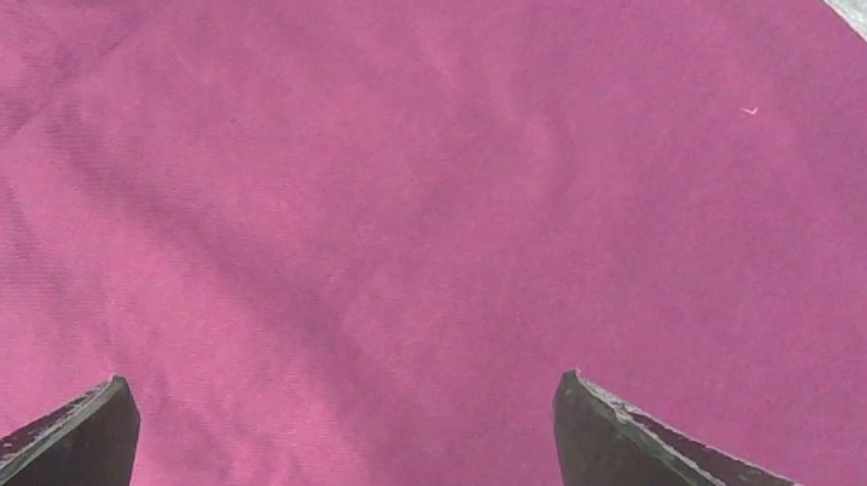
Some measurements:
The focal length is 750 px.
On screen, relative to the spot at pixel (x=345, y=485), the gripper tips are higher.
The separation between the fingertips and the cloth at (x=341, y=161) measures 0.17 meters.
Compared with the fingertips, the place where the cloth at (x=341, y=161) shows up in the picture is higher.
